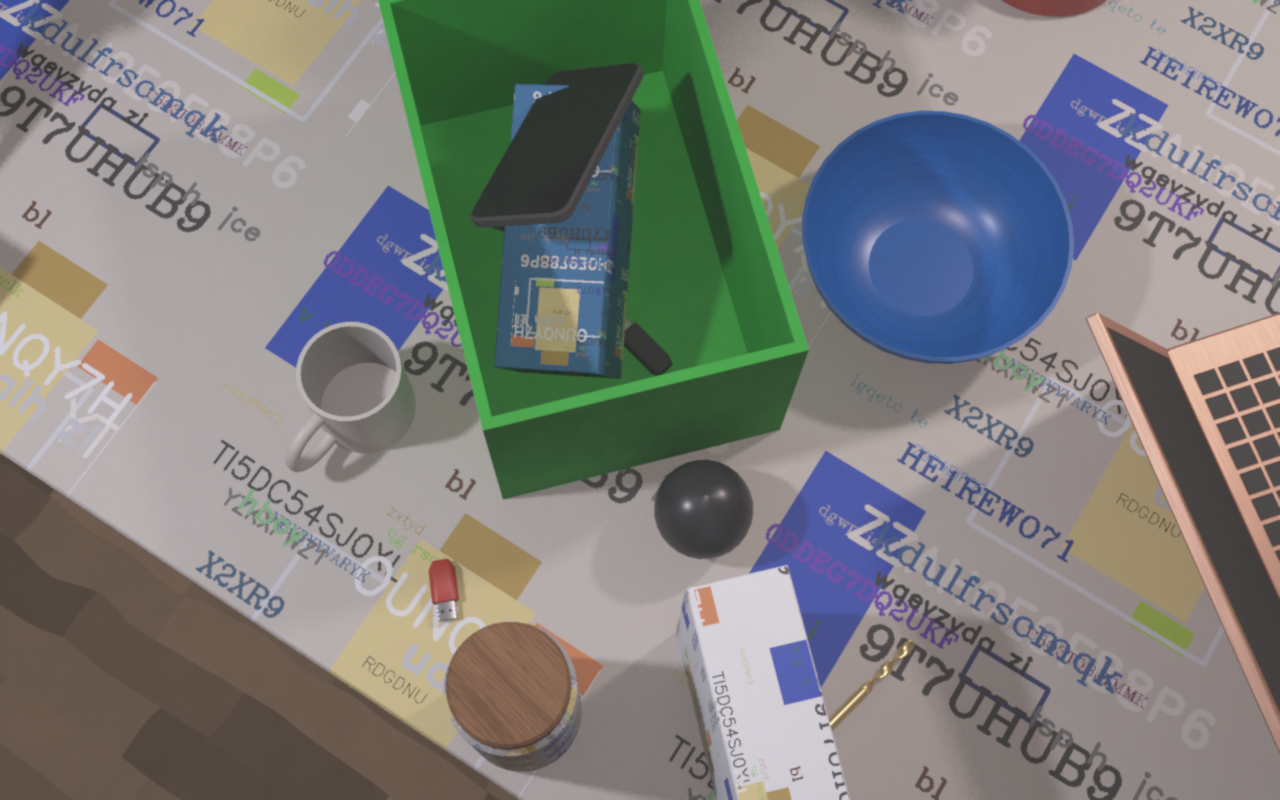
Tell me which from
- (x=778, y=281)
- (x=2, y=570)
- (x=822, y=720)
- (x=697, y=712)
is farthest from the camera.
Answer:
(x=2, y=570)

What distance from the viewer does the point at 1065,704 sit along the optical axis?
103.1 cm

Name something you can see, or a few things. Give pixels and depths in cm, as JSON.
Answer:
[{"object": "bowl", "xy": [937, 237], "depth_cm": 112.7}]

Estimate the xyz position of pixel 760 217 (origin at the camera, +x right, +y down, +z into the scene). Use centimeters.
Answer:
(7.4, -11.2, 94.9)

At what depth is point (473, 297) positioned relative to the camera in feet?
3.64

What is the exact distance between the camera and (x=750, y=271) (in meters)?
1.01

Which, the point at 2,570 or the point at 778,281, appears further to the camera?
the point at 2,570

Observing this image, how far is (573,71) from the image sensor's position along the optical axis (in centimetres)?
103.2

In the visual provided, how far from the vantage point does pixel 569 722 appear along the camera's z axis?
0.91 m

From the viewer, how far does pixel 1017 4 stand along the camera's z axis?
1.18 m

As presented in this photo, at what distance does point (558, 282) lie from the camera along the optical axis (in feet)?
3.34

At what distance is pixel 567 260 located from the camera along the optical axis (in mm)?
1017

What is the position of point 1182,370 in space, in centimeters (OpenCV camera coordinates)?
(38.3, -2.1, 109.1)

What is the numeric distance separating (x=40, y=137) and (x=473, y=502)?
0.43m

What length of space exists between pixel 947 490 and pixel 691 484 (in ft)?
0.63

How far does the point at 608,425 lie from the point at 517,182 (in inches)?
6.37

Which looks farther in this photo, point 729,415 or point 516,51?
point 516,51

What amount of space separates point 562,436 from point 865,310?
0.877ft
